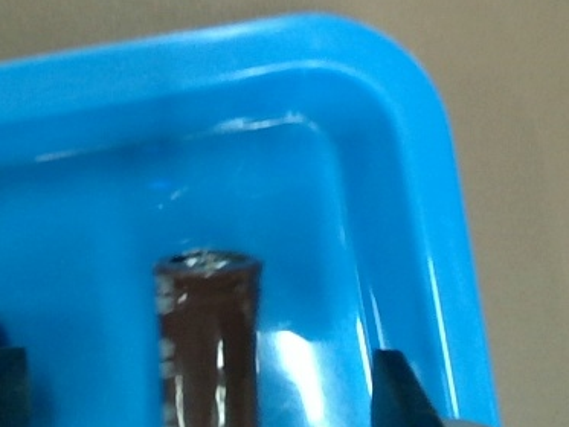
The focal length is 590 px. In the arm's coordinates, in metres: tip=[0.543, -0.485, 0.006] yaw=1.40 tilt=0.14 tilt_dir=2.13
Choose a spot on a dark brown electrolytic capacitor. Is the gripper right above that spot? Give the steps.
Dark brown electrolytic capacitor: at (206, 288)
Spot straight below the gripper: (199, 382)
Error right in the image ~ 0.002 m
Error up in the image ~ 0.031 m
Image right, in the arm's axes = (cos(yaw), sin(yaw)) = (cos(1.40), sin(1.40)) = (0.170, 0.985)
Image up, in the arm's axes = (-sin(yaw), cos(yaw)) = (-0.985, 0.170)
Move = error right * image right + error up * image up = 0.002 * (0.170, 0.985) + 0.031 * (-0.985, 0.170) = (-0.030, 0.007) m
Target = tip + move = (0.543, -0.485) + (-0.030, 0.007) = (0.513, -0.478) m
Length of the move = sqrt((-0.030)**2 + 0.007**2) = 0.031 m
Lined up (within 0.02 m)? 0.031 >= 0.02, so no
